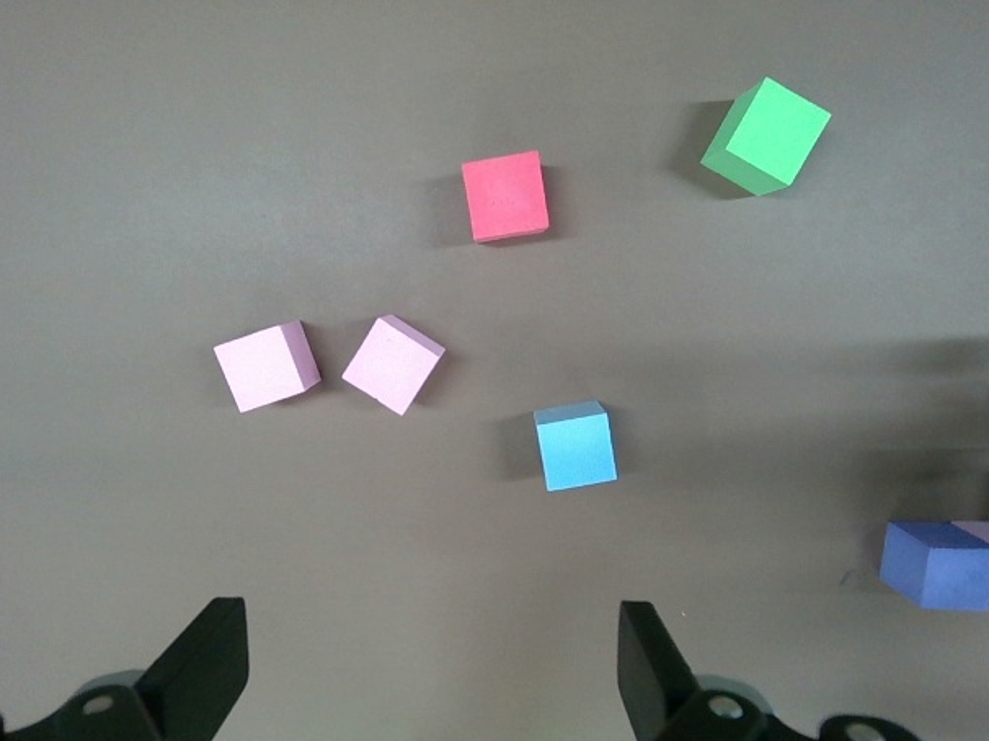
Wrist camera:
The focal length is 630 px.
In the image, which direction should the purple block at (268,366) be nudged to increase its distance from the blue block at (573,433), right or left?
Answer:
Left
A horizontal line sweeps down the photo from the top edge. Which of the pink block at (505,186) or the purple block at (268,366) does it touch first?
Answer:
The pink block
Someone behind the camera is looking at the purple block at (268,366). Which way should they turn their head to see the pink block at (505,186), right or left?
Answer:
Right
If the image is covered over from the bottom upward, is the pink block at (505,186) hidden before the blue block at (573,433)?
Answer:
No
